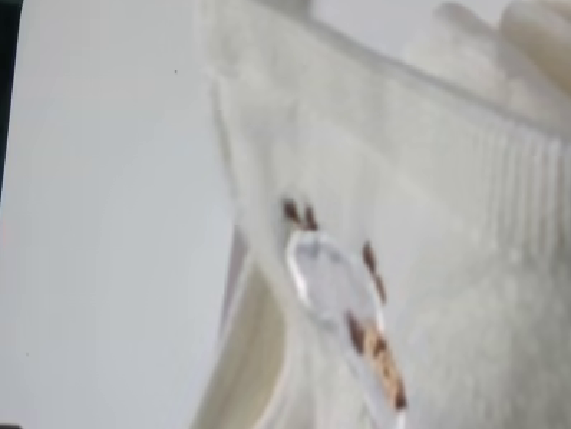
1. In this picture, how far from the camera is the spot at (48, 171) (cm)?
~52.5 cm
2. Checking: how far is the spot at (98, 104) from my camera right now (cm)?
~46.4 cm
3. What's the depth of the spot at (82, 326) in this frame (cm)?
~48.1 cm
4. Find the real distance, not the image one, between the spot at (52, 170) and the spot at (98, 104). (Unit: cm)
~7.5 cm
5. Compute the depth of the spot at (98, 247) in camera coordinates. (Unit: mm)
~463 mm
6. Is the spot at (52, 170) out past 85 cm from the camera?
no
